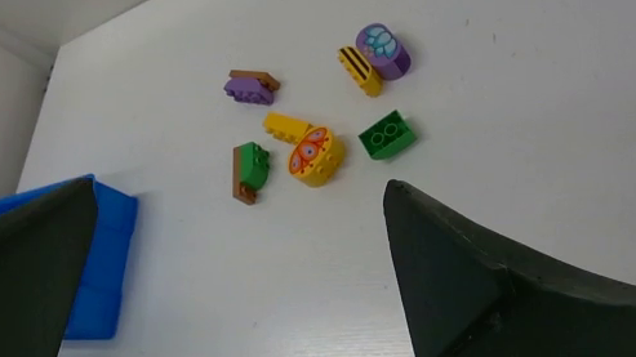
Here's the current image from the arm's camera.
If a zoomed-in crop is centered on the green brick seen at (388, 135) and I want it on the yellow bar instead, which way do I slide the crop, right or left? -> left
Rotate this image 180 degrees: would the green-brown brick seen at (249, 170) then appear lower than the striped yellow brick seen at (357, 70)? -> no
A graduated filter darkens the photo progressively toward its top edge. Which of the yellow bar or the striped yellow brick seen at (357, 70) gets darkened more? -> the striped yellow brick
